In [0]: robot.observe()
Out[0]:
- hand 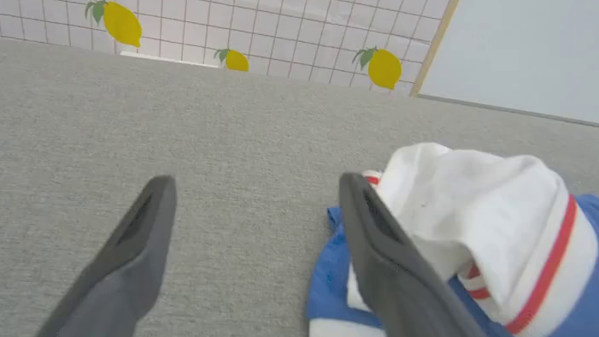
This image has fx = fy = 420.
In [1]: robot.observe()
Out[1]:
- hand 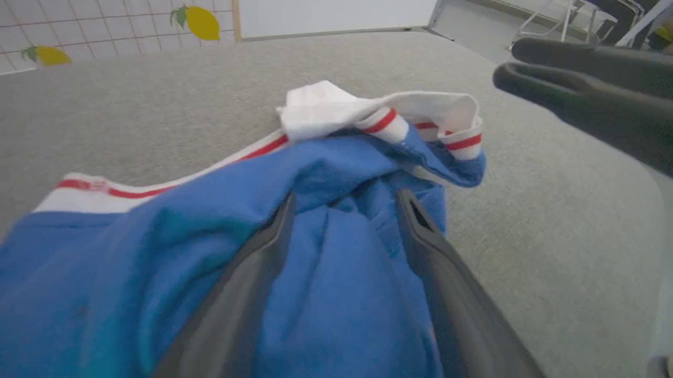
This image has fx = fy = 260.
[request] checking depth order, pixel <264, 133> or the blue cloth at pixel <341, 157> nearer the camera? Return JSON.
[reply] {"result": "blue cloth at pixel <341, 157>"}
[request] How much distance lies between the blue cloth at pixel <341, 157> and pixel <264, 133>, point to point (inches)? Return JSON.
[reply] {"result_in": 3.2}
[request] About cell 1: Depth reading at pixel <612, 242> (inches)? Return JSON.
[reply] {"result_in": 8.2}
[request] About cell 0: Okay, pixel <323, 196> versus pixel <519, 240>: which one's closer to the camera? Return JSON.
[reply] {"result": "pixel <519, 240>"}
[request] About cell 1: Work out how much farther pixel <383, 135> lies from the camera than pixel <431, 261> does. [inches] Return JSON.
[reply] {"result_in": 2.4}
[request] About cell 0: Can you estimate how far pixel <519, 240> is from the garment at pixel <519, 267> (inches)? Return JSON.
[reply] {"result_in": 0.5}
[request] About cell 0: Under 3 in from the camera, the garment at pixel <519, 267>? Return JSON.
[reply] {"result": false}
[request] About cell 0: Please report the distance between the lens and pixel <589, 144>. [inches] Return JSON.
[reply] {"result_in": 18.3}
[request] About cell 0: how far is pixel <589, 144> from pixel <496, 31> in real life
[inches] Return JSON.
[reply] {"result_in": 31.3}
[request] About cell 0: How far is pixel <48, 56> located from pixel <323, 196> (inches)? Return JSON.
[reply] {"result_in": 11.3}
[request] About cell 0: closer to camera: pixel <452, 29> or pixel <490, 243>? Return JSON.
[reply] {"result": "pixel <490, 243>"}
